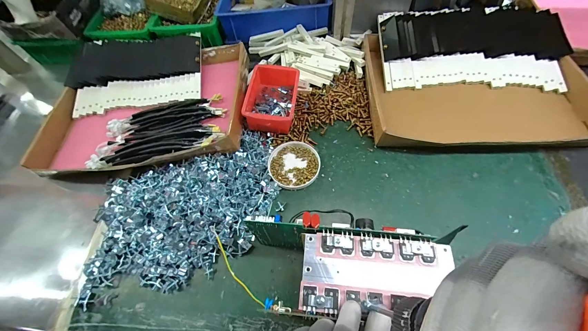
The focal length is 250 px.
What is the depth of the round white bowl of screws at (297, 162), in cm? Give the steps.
Endpoints: (267, 165), (320, 165)
True size ≈ 10.6 cm
Size in the image = 320 - 267 = 53 px
Depth = focal length × true size / size in the image = 250 × 10.6 / 53 = 50.0 cm
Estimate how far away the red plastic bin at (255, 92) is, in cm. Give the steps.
Endpoints: (274, 65), (264, 131)
True size ≈ 14.5 cm
Size in the image = √((274 - 264)² + (131 - 65)²) = 67 px
Depth = focal length × true size / size in the image = 250 × 14.5 / 67 = 54.1 cm
